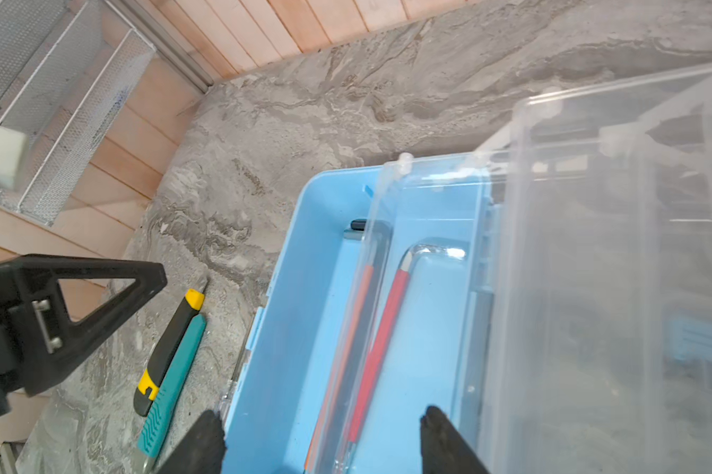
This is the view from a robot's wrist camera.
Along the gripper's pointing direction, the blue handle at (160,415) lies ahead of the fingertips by 20 cm.
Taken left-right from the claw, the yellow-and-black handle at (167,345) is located 17 cm left.
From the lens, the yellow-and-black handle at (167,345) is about 43 cm away.
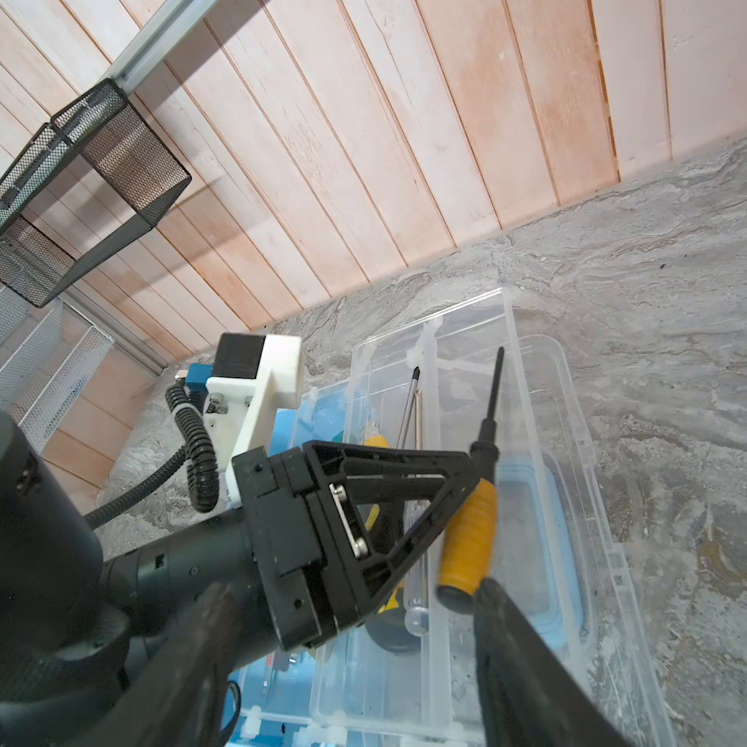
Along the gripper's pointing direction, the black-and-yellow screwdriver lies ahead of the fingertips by 7 cm.
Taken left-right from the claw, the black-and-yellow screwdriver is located 6 cm right.
